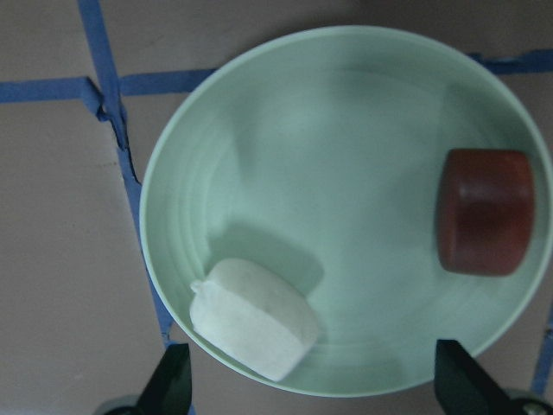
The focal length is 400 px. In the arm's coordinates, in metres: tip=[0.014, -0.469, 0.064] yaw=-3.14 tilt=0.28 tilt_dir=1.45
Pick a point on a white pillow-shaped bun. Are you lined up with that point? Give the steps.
White pillow-shaped bun: pixel (254, 317)
Spot straight below the gripper: (305, 263)
Gap right in the image ~ -0.025 m
Gap up in the image ~ -0.006 m
Image right, in the arm's axes = (cos(yaw), sin(yaw)) = (cos(-3.14), sin(-3.14)) = (-1.000, -0.002)
Image up, in the arm's axes = (-sin(yaw), cos(yaw)) = (0.002, -1.000)
Move = gap right * image right + gap up * image up = -0.025 * (-1.000, -0.002) + (-0.006) * (0.002, -1.000) = (0.025, 0.006) m
Goal = tip + move = (0.014, -0.469) + (0.025, 0.006) = (0.039, -0.463) m
Length of the move = sqrt(0.025**2 + 0.006**2) = 0.026 m
Lined up (within 0.02 m)? 0.026 >= 0.02, so no
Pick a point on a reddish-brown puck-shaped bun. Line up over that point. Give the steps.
Reddish-brown puck-shaped bun: pixel (485, 213)
Spot straight below the gripper: (305, 263)
Gap right in the image ~ 0.074 m
Gap up in the image ~ 0.048 m
Image right, in the arm's axes = (cos(yaw), sin(yaw)) = (cos(-3.14), sin(-3.14)) = (-1.000, -0.002)
Image up, in the arm's axes = (-sin(yaw), cos(yaw)) = (0.002, -1.000)
Move = gap right * image right + gap up * image up = 0.074 * (-1.000, -0.002) + 0.048 * (0.002, -1.000) = (-0.074, -0.048) m
Goal = tip + move = (0.014, -0.469) + (-0.074, -0.048) = (-0.060, -0.517) m
Length of the move = sqrt((-0.074)**2 + (-0.048)**2) = 0.088 m
Lined up to begin with (within 0.02 m)? 0.088 >= 0.02, so no
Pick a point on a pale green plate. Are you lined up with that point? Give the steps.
Pale green plate: pixel (345, 104)
Spot straight below the gripper: (305, 263)
Gap right in the image ~ 0.018 m
Gap up in the image ~ 0.088 m
Image right, in the arm's axes = (cos(yaw), sin(yaw)) = (cos(-3.14), sin(-3.14)) = (-1.000, -0.002)
Image up, in the arm's axes = (-sin(yaw), cos(yaw)) = (0.002, -1.000)
Move = gap right * image right + gap up * image up = 0.018 * (-1.000, -0.002) + 0.088 * (0.002, -1.000) = (-0.018, -0.088) m
Goal = tip + move = (0.014, -0.469) + (-0.018, -0.088) = (-0.004, -0.557) m
Length of the move = sqrt((-0.018)**2 + (-0.088)**2) = 0.090 m
Lined up (within 0.02 m)? 0.090 >= 0.02, so no
